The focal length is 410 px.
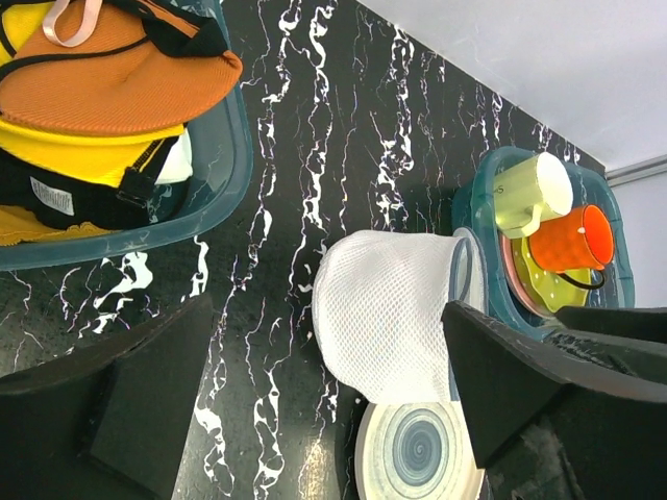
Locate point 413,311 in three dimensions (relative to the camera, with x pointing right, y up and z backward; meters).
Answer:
(0.066, -0.049, -0.342)

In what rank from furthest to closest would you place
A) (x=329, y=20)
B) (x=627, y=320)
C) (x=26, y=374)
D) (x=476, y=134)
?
(x=476, y=134) → (x=329, y=20) → (x=627, y=320) → (x=26, y=374)

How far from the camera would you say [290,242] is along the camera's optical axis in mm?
420

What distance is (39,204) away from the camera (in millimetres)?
263

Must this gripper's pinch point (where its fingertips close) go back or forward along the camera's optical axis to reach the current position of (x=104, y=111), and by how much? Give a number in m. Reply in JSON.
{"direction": "forward", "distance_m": 0.078}

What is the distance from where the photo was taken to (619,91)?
2.161ft

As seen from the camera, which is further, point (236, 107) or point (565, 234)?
point (565, 234)

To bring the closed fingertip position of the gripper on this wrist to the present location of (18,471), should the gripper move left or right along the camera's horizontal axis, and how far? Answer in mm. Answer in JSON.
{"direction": "left", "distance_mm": 44}

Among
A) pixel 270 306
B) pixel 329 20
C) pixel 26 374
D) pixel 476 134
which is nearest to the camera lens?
pixel 26 374

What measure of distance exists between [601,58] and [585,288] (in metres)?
0.342

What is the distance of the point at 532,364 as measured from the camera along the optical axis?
0.088 meters

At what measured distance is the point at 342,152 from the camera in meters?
0.480

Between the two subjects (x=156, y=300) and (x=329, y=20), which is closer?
(x=156, y=300)

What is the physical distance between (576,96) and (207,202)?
0.671m

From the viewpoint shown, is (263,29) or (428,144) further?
(428,144)

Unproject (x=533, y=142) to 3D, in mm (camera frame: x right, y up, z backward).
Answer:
(358, 202, -730)

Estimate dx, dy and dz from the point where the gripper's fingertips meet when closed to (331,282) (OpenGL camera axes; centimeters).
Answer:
(-0.1, -0.8, -22.8)

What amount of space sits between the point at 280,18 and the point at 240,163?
0.250 m

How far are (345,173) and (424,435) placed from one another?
0.314 metres

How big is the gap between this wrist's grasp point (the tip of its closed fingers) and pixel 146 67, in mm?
209

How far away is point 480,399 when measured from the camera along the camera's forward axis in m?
0.115

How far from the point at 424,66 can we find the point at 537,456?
60.8 cm

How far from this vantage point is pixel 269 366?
0.384 meters

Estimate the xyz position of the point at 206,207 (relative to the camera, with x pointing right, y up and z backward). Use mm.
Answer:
(-94, 34, -299)

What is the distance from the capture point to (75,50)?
250 mm

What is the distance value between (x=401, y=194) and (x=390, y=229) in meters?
0.055

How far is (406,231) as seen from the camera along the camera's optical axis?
1.689ft
